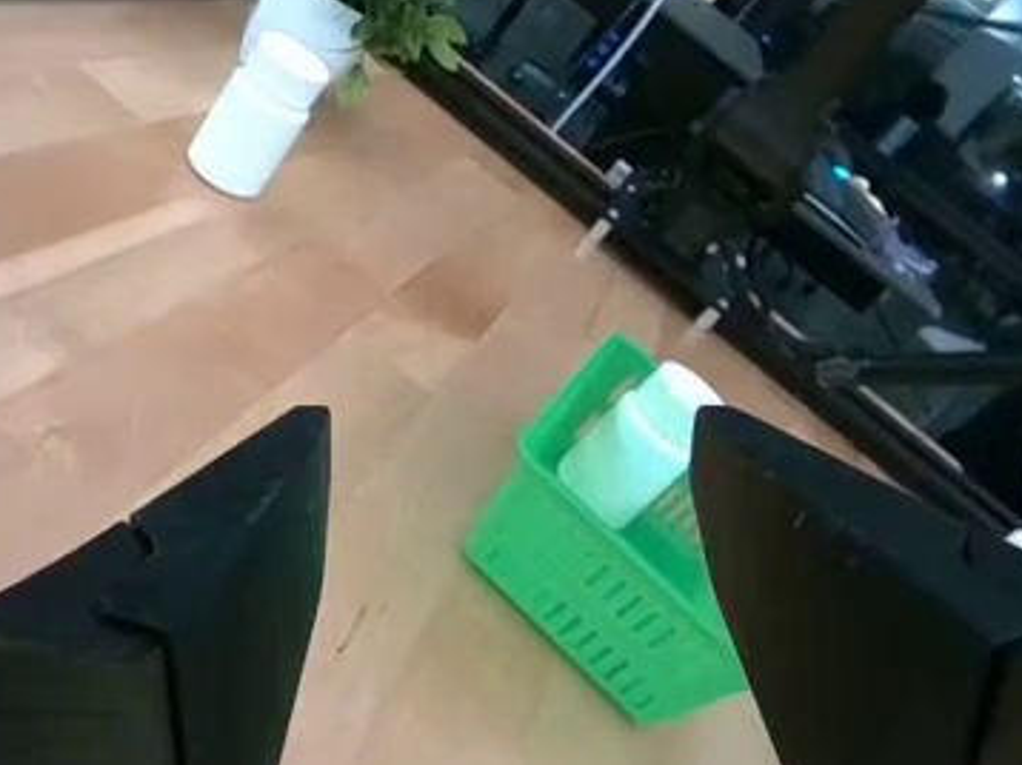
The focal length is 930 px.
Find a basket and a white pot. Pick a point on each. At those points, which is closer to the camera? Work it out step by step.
Basket: pixel (609, 586), depth ≈ 30.9 cm
White pot: pixel (298, 9), depth ≈ 55.0 cm
Depths: 30.9 < 55.0
Answer: basket
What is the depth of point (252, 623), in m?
0.075
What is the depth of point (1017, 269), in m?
2.717
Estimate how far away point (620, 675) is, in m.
0.318
